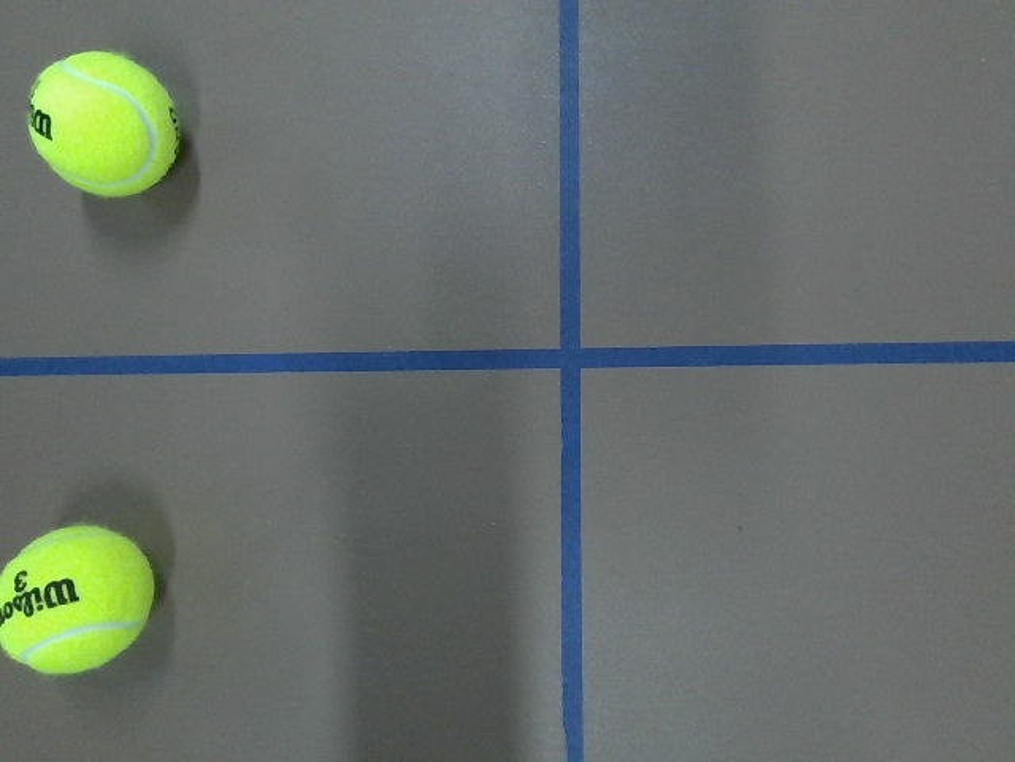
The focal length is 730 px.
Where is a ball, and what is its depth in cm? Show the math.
Pixel: (80, 588)
Edges: (76, 526), (76, 672)
Size in the image = 672 − 526 = 146 px
Real size ≈ 6.7 cm
Distance = focal length × real size / size in the image = 730 × 6.7 / 146 = 33.5 cm
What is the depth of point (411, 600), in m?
0.373
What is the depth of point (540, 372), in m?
0.374
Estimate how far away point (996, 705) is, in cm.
34.3
